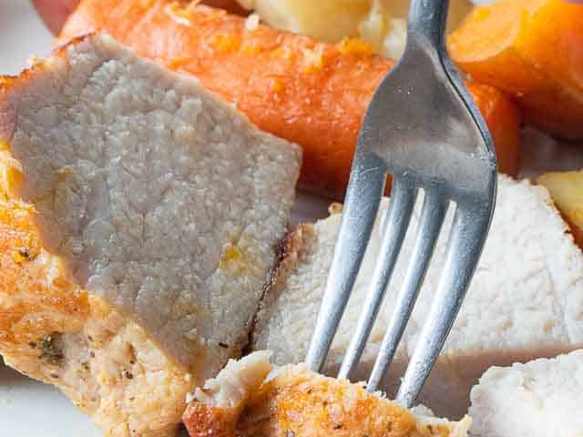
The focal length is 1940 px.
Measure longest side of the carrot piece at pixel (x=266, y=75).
about 9.0 centimetres
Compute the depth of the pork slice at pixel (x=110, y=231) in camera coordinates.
about 32.0 centimetres
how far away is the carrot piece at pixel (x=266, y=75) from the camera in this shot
about 37.5 centimetres
